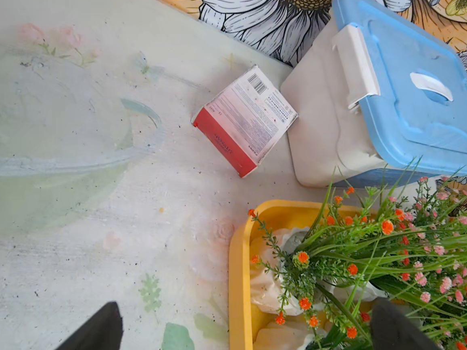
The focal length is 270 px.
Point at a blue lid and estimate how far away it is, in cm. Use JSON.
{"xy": [434, 129], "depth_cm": 35.3}
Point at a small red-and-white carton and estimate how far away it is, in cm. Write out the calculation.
Location: (246, 119)
Endpoints: (221, 91), (272, 147)
Span in pixels = sqrt((272 - 221)**2 + (147 - 91)**2) = 76 px
Actual span ~ 10.1 cm
Depth = focal length * actual span / span in pixels = 270 * 10.1 / 76 = 35.9 cm
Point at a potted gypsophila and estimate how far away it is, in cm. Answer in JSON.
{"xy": [424, 248], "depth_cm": 27.5}
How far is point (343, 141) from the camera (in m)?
0.35
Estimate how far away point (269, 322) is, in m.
0.33
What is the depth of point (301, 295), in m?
0.26
